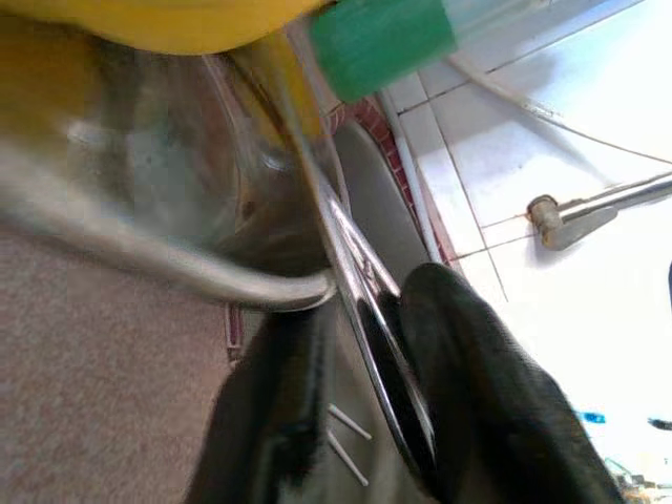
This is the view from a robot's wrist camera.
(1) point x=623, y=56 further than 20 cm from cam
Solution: yes
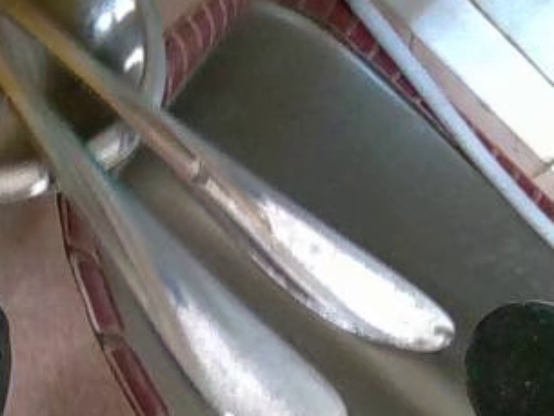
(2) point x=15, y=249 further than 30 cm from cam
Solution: no
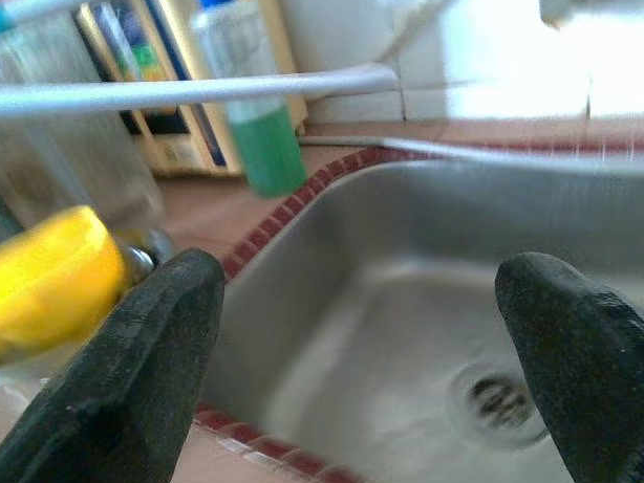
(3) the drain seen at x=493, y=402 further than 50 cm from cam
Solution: no
